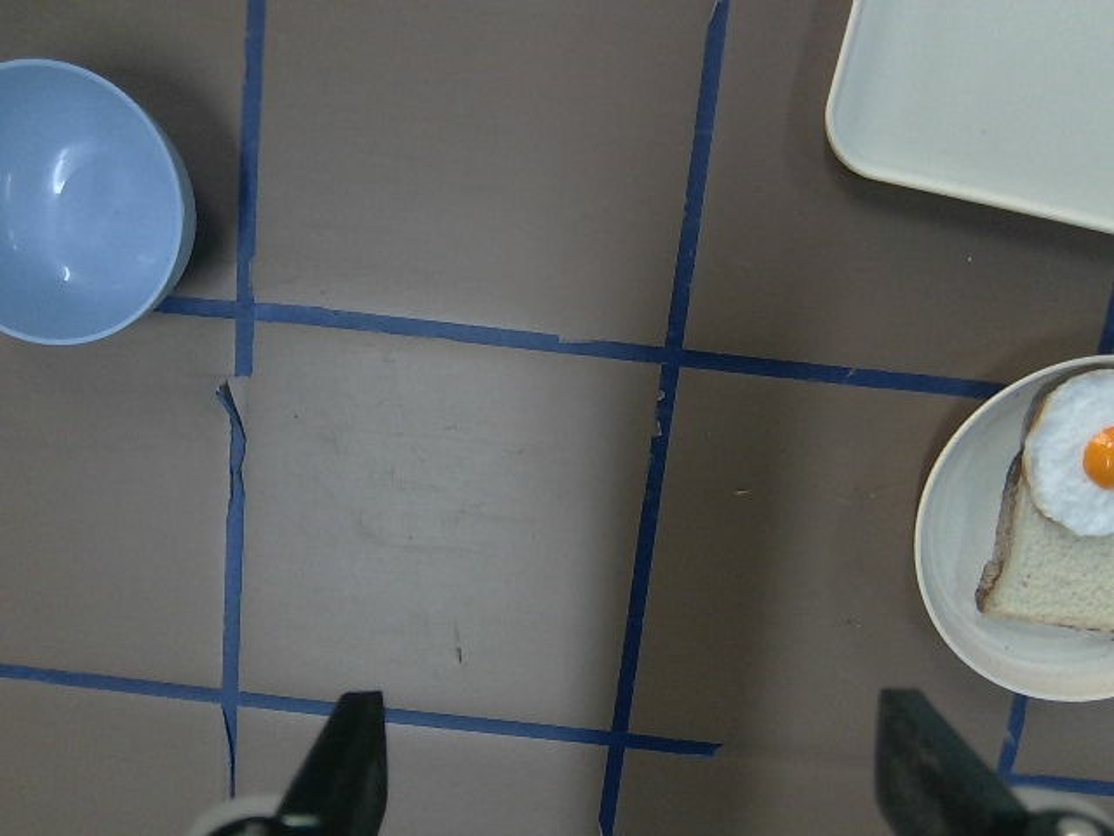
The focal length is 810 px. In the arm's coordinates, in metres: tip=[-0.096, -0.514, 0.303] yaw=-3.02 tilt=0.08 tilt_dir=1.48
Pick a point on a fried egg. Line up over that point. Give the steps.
Fried egg: at (1069, 443)
Spot straight below the gripper: (591, 424)
Error right in the picture ≈ 0.256 m
Error up in the picture ≈ -0.008 m
Picture right, in the arm's axes = (cos(yaw), sin(yaw)) = (cos(-3.02), sin(-3.02)) = (-0.993, -0.121)
Picture up, in the arm's axes = (-sin(yaw), cos(yaw)) = (0.121, -0.993)
Move = error right × picture right + error up × picture up = 0.256 × (-0.993, -0.121) + (-0.008) × (0.121, -0.993) = (-0.255, -0.023) m
New position = tip + move = (-0.096, -0.514) + (-0.255, -0.023) = (-0.351, -0.537) m
Distance to move = √((-0.255)² + (-0.023)²) = 0.256 m
Lined up to begin with (within 0.02 m)? 0.256 ≥ 0.02, so no
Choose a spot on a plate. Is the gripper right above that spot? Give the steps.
Plate: at (1050, 662)
Spot straight below the gripper: (591, 424)
Error right in the picture ≈ 0.269 m
Error up in the picture ≈ -0.145 m
Picture right, in the arm's axes = (cos(yaw), sin(yaw)) = (cos(-3.02), sin(-3.02)) = (-0.993, -0.121)
Picture up, in the arm's axes = (-sin(yaw), cos(yaw)) = (0.121, -0.993)
Move = error right × picture right + error up × picture up = 0.269 × (-0.993, -0.121) + (-0.145) × (0.121, -0.993) = (-0.285, 0.111) m
New position = tip + move = (-0.096, -0.514) + (-0.285, 0.111) = (-0.381, -0.403) m
Distance to move = √((-0.285)² + 0.111²) = 0.306 m
Lined up (within 0.02 m)? 0.306 ≥ 0.02, so no
